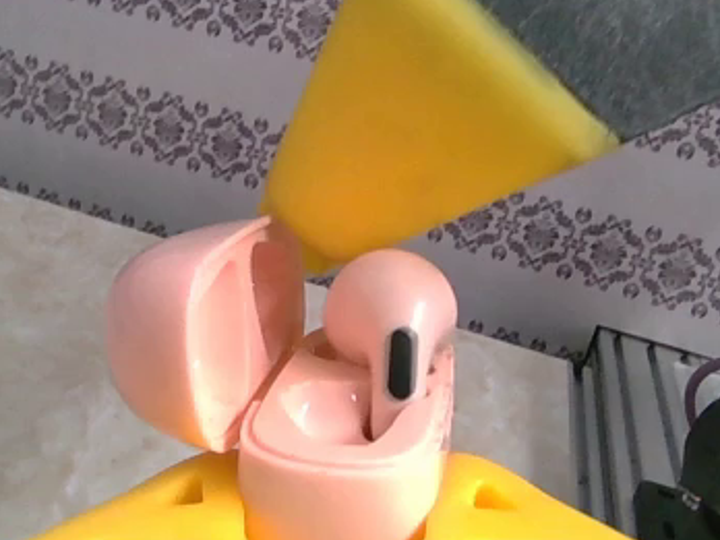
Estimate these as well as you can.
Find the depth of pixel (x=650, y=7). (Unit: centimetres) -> 8.6 centimetres
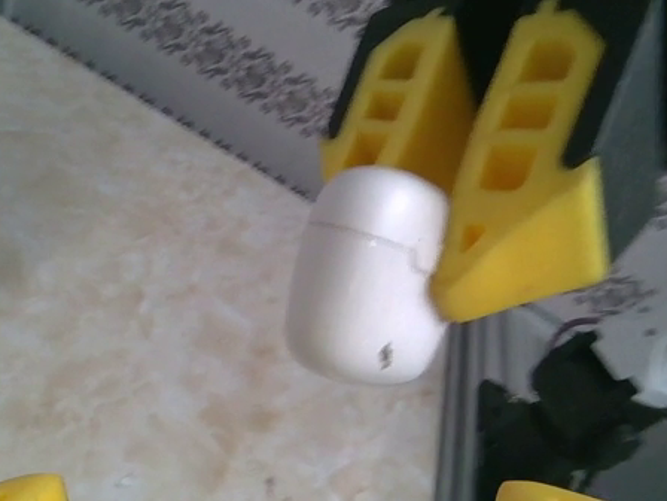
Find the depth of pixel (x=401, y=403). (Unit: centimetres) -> 52.9 centimetres
